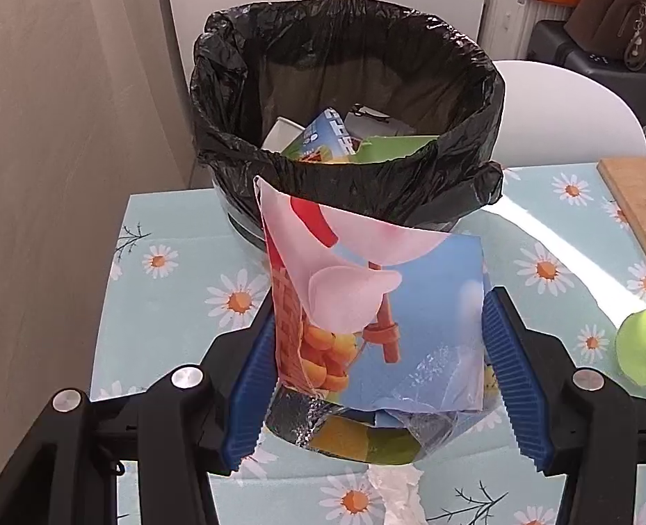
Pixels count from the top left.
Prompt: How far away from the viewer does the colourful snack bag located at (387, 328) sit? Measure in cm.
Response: The colourful snack bag located at (387, 328) sits about 12.2 cm away.

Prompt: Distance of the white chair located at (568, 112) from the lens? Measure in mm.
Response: Maybe 495 mm.

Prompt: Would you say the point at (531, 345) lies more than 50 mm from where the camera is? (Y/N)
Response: Y.

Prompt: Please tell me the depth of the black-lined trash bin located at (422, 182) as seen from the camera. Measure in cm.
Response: I'd say 24.2 cm.

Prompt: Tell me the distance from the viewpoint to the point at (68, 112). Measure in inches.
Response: Roughly 24.6 in from the viewpoint.

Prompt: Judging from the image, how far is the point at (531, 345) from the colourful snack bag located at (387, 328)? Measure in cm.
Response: Looks like 4.3 cm.

